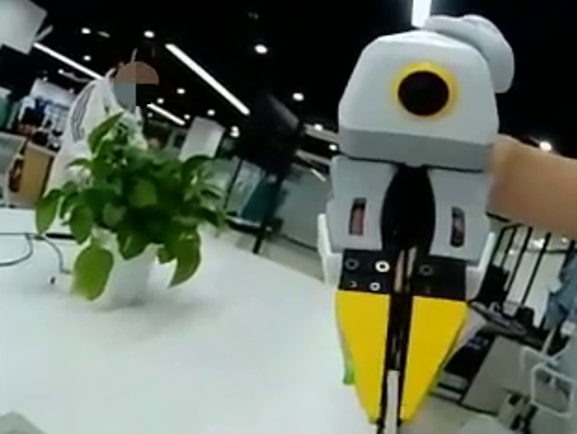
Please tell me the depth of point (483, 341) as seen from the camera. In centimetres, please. The depth of point (483, 341) is 257.5 centimetres.
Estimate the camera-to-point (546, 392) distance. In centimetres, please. Point (546, 392) has a depth from the camera of 193.7 centimetres.
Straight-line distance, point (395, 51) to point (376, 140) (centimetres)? The actual distance between point (395, 51) and point (376, 140) is close to 4.6 centimetres.
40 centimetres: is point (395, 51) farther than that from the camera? no
